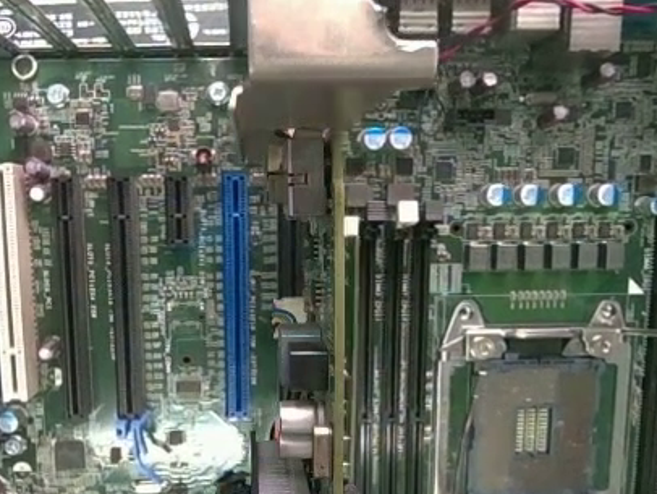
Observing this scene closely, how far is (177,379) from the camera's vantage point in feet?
0.776

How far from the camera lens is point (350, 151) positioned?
24.1 centimetres

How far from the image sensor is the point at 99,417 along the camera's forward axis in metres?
0.233

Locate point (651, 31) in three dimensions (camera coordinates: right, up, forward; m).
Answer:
(0.116, 0.077, 0.252)

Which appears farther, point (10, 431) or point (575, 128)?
point (575, 128)

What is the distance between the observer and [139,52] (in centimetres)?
22.7

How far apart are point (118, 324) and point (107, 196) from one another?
0.047 m

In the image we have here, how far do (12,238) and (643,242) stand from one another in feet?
0.770

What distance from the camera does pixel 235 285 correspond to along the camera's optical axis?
0.770ft

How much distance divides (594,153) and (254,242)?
0.131 m

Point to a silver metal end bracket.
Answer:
(321, 47)

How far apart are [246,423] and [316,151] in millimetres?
148

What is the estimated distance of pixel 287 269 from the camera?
0.236 m

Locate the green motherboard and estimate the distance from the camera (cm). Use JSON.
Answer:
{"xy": [159, 315], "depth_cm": 23.4}

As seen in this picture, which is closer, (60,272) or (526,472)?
(60,272)

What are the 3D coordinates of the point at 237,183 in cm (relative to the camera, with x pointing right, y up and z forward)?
(-3.3, 2.3, 23.1)

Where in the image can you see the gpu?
(339, 396)

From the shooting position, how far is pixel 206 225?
0.235 metres

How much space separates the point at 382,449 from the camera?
0.808ft
